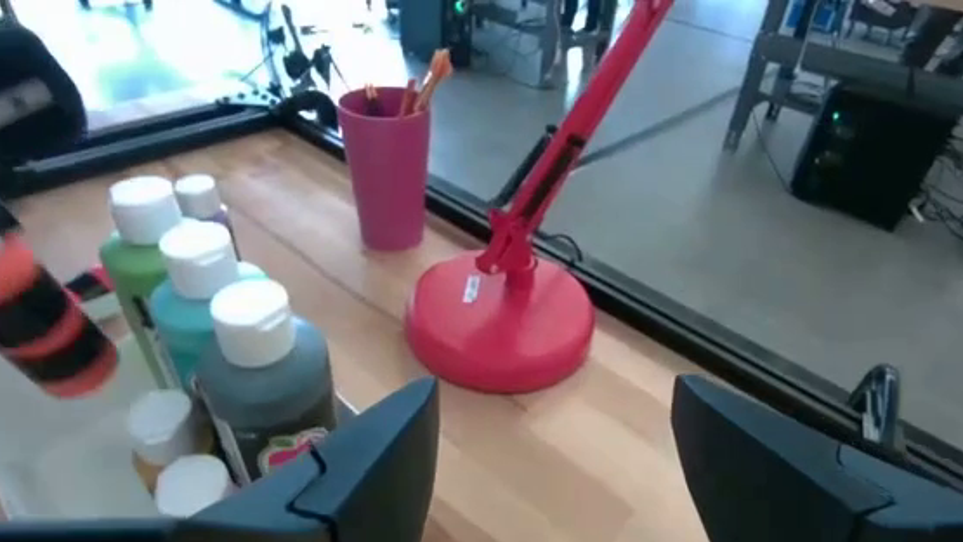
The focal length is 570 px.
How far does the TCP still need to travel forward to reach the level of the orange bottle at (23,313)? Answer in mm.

Still 111 millimetres.

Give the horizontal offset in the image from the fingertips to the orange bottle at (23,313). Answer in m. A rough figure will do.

It comes to 0.21 metres left.

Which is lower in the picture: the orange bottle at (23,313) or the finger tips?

In the picture, the finger tips appear lower than the orange bottle at (23,313).

